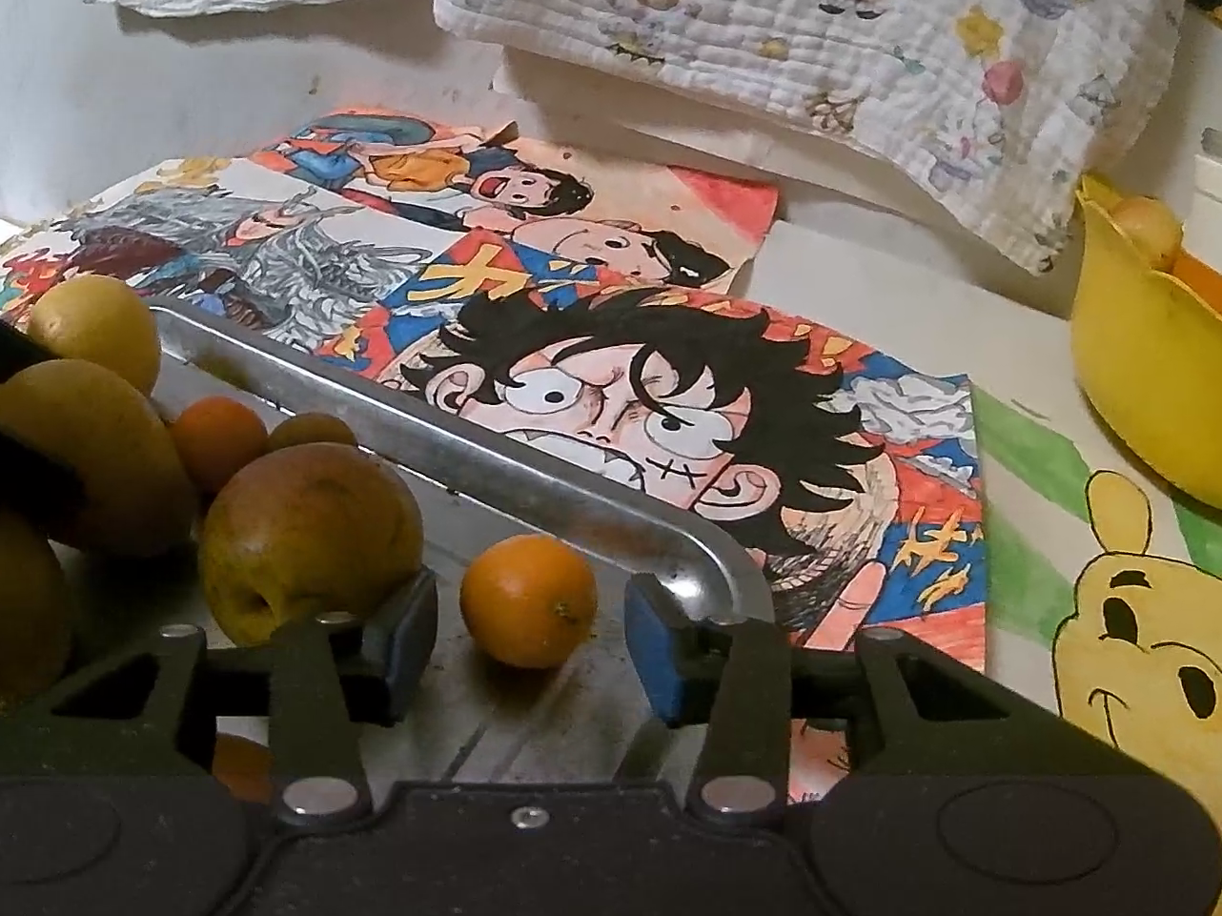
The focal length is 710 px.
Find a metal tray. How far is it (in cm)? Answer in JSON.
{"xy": [698, 558], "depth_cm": 19.8}
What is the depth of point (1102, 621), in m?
0.185
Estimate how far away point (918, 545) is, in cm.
19.9
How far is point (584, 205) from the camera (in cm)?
43.2
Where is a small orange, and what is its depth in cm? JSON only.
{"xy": [526, 598], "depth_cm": 16.1}
